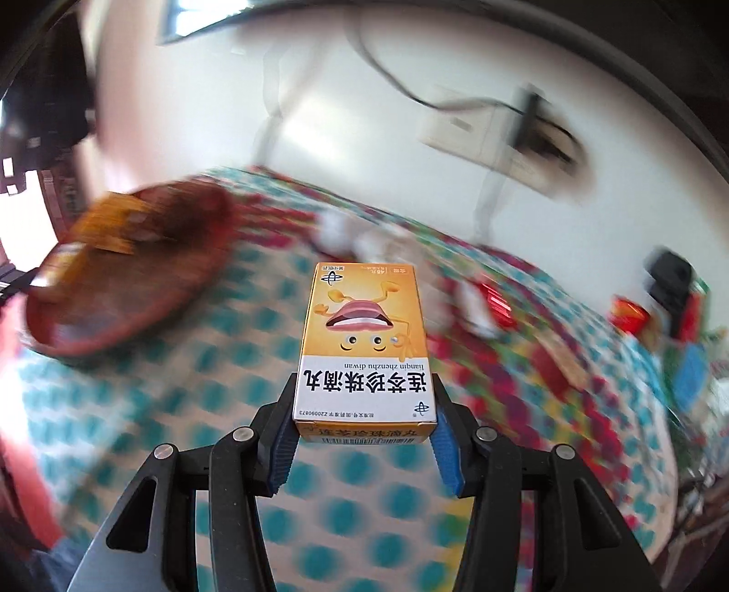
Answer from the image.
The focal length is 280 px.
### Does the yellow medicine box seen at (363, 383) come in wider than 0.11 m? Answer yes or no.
No.

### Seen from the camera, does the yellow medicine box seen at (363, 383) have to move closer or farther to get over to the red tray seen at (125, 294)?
farther

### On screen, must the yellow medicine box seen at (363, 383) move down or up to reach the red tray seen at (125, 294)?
up

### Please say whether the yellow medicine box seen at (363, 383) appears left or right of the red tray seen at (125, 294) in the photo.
right

